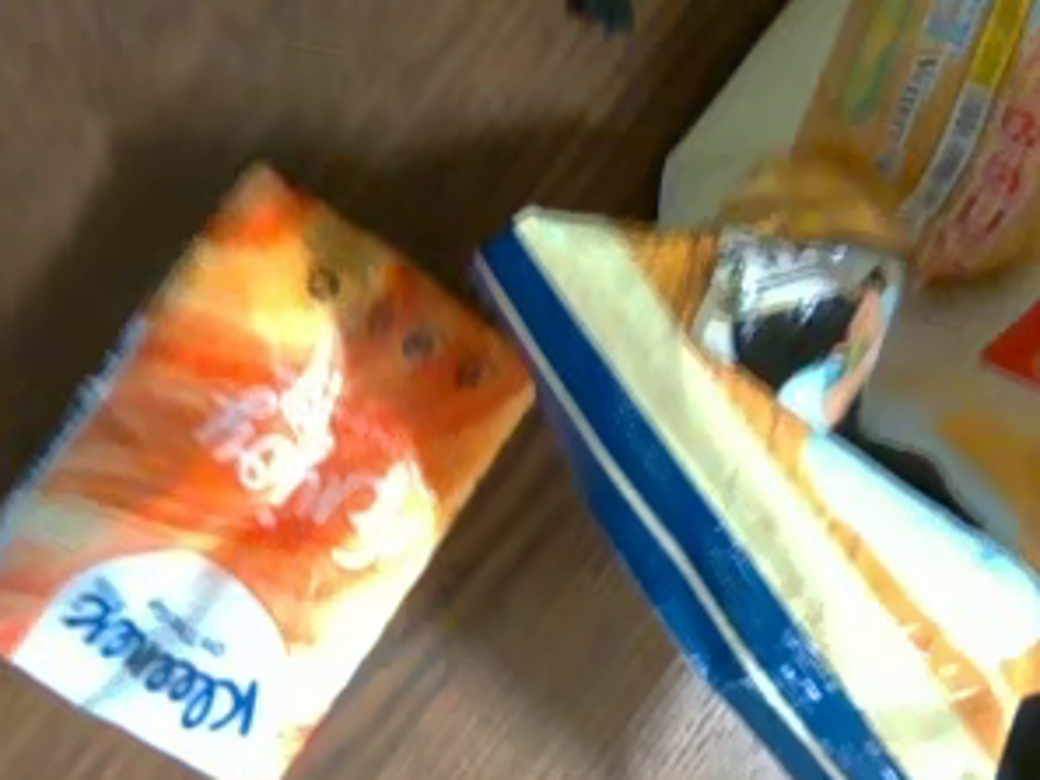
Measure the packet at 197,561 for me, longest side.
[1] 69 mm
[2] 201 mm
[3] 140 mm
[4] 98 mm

[1]

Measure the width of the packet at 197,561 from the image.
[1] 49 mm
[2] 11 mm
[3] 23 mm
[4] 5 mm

[1]

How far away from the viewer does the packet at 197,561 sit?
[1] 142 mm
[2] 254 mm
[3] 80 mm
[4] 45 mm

[1]

